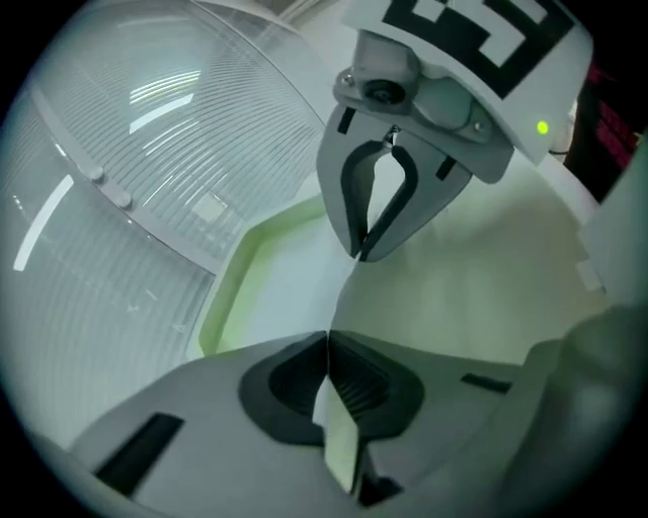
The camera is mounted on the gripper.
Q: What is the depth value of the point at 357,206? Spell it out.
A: eleven centimetres
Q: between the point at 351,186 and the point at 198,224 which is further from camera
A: the point at 198,224
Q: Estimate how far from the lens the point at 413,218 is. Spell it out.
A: nine centimetres
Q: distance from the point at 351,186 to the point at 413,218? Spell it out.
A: five centimetres
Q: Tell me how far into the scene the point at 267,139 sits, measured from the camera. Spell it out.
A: forty-five centimetres
